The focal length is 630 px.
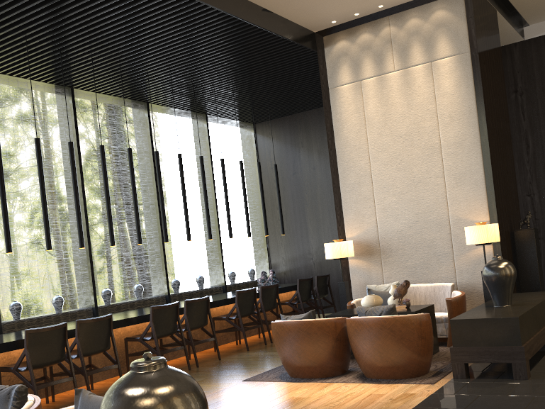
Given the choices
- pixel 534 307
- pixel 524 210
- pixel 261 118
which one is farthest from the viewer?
pixel 261 118

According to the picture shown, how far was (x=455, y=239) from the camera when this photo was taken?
760cm

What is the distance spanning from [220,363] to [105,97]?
181 inches

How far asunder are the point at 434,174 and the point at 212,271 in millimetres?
5179

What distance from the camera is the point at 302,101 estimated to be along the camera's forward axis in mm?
11463

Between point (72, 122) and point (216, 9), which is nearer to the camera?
point (216, 9)

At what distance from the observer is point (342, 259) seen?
8422 millimetres

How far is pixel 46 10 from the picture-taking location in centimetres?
651

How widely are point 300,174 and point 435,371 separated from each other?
7040 millimetres

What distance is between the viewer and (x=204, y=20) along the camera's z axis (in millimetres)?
7247

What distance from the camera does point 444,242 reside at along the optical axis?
7.67 metres

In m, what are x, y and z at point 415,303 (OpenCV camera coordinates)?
(1.74, 1.20, 7.54)

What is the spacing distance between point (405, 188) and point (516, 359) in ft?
10.8

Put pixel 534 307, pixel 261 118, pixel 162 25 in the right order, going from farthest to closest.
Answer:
pixel 261 118
pixel 162 25
pixel 534 307

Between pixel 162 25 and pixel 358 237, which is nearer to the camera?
pixel 162 25

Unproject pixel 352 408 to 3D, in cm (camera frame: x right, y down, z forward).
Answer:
(62, 158, 474)

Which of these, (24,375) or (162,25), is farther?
(162,25)

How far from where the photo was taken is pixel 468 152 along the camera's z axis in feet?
24.7

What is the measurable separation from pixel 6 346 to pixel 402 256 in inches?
185

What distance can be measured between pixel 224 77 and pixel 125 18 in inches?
105

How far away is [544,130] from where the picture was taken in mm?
9860

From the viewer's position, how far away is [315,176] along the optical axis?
12131 mm

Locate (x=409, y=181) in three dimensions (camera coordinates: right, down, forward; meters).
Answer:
(1.73, -0.28, 7.93)
